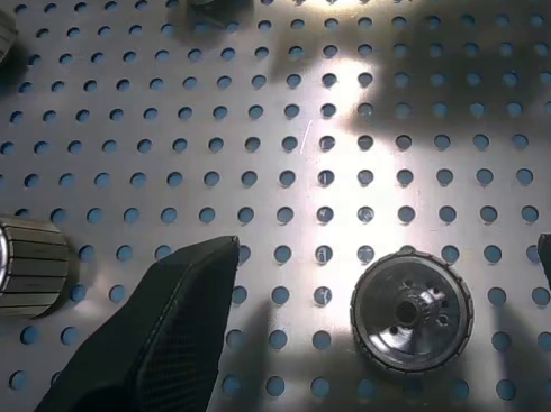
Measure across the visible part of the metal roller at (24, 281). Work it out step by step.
Physical size ≈ 3.3 cm
Edge pixels: (24, 219), (24, 316)
Size in pixels = 316 − 219 = 97 px
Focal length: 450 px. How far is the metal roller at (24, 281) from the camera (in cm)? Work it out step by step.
Depth = focal length × physical size ÷ size in pixels = 450 × 3.3 ÷ 97 = 15.3 cm
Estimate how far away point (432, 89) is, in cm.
17.6
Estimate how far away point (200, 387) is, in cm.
7.7
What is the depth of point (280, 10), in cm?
19.7
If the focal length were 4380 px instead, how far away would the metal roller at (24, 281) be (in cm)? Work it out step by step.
Depth = focal length × physical size ÷ size in pixels = 4380 × 3.3 ÷ 97 = 149.0 cm
